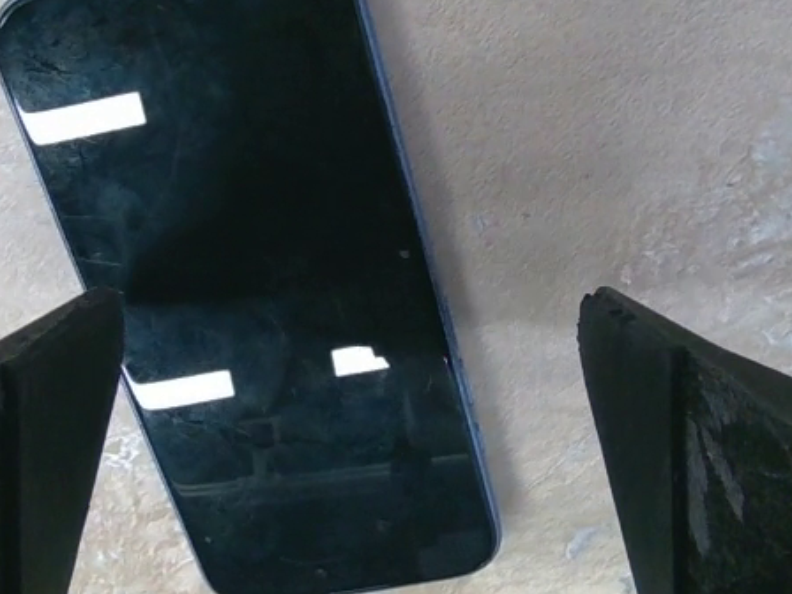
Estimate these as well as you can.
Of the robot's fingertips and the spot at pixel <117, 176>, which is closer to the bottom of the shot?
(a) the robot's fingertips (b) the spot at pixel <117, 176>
a
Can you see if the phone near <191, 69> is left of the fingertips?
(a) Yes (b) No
a
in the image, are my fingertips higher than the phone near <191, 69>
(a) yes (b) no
b
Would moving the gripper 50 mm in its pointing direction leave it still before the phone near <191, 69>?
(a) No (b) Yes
a
